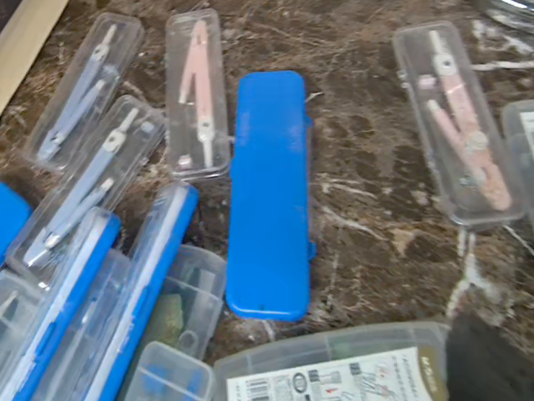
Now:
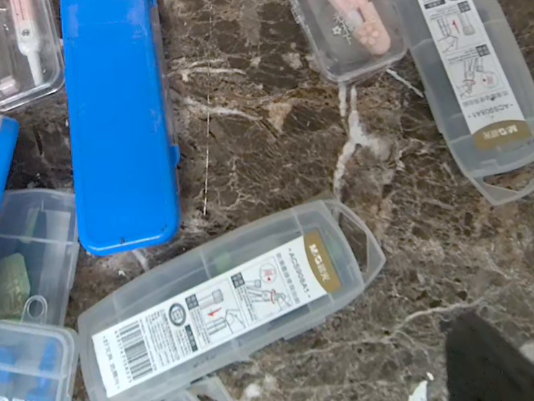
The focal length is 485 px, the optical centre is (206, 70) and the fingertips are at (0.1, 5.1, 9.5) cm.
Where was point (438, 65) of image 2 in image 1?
out of view
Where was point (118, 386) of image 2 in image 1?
out of view
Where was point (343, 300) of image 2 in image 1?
out of view
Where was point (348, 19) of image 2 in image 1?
[474, 174]
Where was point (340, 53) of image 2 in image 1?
[463, 201]
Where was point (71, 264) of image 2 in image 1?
[214, 316]
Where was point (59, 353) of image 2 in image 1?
[205, 381]
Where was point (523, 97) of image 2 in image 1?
out of view
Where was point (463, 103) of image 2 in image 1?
out of view
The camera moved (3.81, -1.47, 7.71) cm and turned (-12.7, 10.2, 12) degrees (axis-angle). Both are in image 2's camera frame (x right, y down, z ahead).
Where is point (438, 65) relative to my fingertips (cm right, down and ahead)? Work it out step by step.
Same point in image 1: out of view, so can't triangulate
Depth ≈ 23.1 cm
Right of the camera = (x − centre x) × depth / focal length = (438 − 206) × 23.1 / 485 = 11.0 cm
Down from the camera = (y − centre y) × depth / focal length = (65 − 70) × 23.1 / 485 = -0.2 cm
Offset = (right, down, depth) − fingertips = (11.0, -0.2, 23.1) − (0.1, 5.1, 9.5) = (10.9, -5.3, 13.6) cm
Would closing now pinch that exact spot? no
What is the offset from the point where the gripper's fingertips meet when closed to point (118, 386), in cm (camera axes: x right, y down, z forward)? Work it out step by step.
Same point in image 1: out of view, so can't triangulate
Depth ≈ 20.7 cm
Right of the camera ≈ -3.7 cm
Down from the camera ≈ 12.6 cm
Offset = (right, down, depth) − fingertips = (-3.7, 12.6, 20.7) − (0.1, 5.1, 9.5) = (-3.8, 7.5, 11.2) cm
Would closing now pinch that exact spot? no
